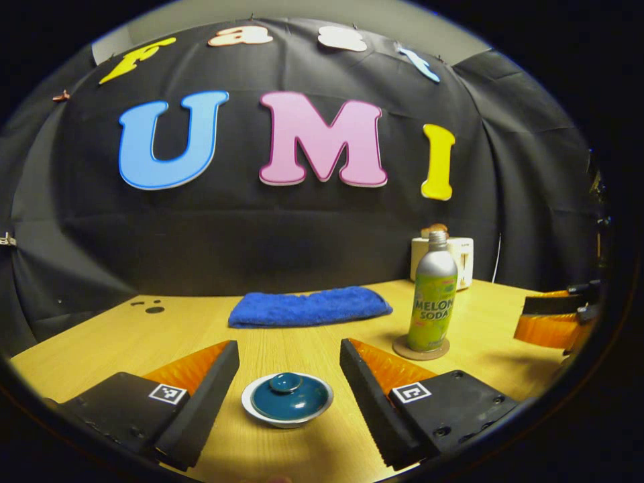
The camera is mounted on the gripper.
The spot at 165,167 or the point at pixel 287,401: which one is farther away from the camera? the spot at 165,167
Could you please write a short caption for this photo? A robot gripper's view of a tabletop
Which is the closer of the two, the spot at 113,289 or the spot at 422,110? the spot at 113,289
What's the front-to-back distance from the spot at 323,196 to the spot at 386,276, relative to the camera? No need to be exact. ~12 cm
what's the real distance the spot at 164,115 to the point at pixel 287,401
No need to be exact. ~71 cm
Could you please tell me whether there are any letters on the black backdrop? Yes, there are colourful letters on the black backdrop.
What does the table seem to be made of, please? Light-coloured wood
